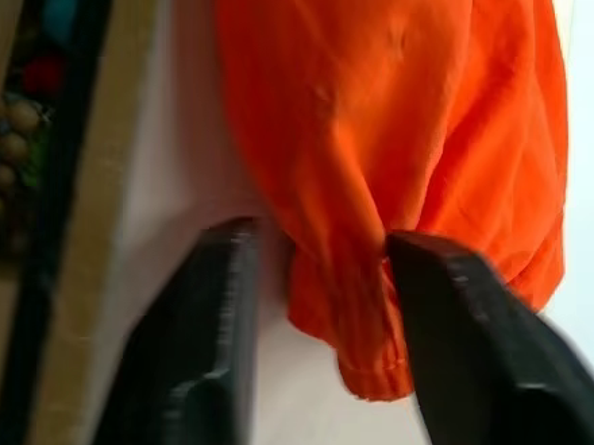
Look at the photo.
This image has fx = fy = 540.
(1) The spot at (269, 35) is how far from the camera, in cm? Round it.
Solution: 9cm
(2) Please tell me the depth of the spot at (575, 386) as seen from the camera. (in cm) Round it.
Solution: 6cm
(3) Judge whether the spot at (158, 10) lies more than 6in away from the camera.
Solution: No
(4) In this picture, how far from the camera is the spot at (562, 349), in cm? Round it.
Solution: 7cm
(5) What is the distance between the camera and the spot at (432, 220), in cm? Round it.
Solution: 12cm
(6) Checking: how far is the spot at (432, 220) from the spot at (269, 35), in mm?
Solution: 58mm
